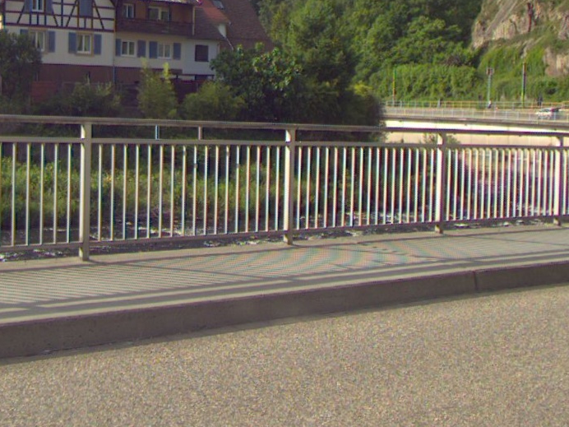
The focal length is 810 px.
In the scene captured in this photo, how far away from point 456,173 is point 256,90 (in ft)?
159

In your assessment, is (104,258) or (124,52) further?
(124,52)

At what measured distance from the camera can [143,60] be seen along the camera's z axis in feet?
170

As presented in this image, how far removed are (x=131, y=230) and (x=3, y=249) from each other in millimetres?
1269

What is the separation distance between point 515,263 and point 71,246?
14.4 ft

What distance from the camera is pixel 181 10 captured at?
61554 millimetres

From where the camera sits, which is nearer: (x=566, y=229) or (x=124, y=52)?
(x=566, y=229)

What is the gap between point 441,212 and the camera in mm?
10376

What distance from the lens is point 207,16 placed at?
6535 centimetres

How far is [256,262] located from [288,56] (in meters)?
54.7

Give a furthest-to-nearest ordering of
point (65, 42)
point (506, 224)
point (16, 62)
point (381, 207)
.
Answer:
point (65, 42)
point (16, 62)
point (506, 224)
point (381, 207)

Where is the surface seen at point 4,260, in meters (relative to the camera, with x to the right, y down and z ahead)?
(-2.35, 0.41, 6.62)

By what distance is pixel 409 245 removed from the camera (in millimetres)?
8972

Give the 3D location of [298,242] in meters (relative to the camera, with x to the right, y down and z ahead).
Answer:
(0.11, 0.28, 8.63)

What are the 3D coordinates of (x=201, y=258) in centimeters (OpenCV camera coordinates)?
(-77, 40, 742)

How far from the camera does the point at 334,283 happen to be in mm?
6976

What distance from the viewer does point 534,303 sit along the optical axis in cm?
767

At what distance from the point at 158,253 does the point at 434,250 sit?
298cm

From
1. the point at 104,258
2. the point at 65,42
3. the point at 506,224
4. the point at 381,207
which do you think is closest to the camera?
the point at 104,258

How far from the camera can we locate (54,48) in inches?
2138

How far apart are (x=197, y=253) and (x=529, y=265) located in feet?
11.0

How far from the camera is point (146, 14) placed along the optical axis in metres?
58.5

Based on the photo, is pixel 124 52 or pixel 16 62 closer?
pixel 16 62
